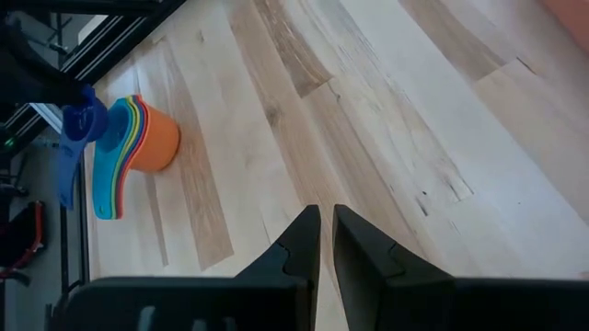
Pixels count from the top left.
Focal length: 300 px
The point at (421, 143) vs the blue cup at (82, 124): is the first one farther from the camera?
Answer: no
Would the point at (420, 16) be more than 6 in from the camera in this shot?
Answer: yes
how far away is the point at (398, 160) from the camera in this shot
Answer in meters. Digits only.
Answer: 0.251
